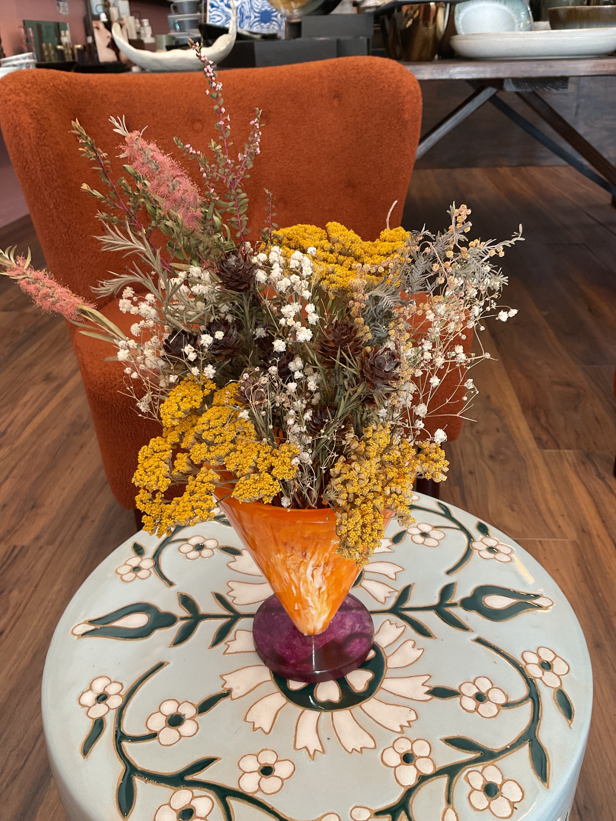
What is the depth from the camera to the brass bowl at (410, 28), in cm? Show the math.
Edges: (380, 22), (447, 22)
True size across the view ≈ 19.5 cm
Size in pixels = 447 − 380 = 67 px
Focal length ≈ 650 px
Distance from the camera = focal length × true size ÷ size in pixels = 650 × 19.5 ÷ 67 = 189.2 cm
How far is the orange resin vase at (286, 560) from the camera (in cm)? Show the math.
Edges: (222, 486), (316, 634)
True size across the view ≈ 15.4 cm
Size in pixels = √((316 − 222)² + (634 − 486)²) = 175 px
Distance from the camera = focal length × true size ÷ size in pixels = 650 × 15.4 ÷ 175 = 57.2 cm
